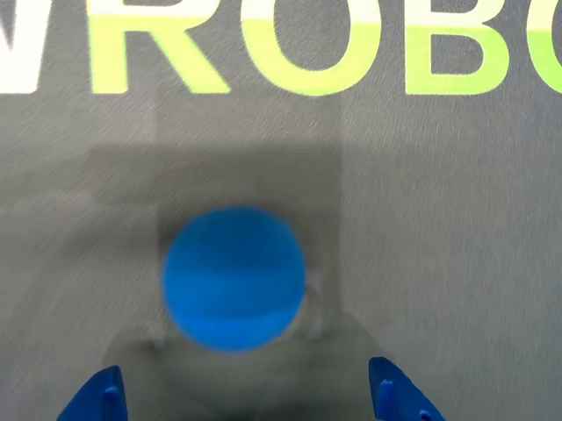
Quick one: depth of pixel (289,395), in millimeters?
97 mm.

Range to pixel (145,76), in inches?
3.4 in.

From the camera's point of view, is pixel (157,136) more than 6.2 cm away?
Yes.

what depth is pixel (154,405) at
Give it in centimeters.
9.2 cm.

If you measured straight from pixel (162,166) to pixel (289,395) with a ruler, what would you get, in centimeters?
8.1 cm.

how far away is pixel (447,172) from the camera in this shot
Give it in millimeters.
100 mm.

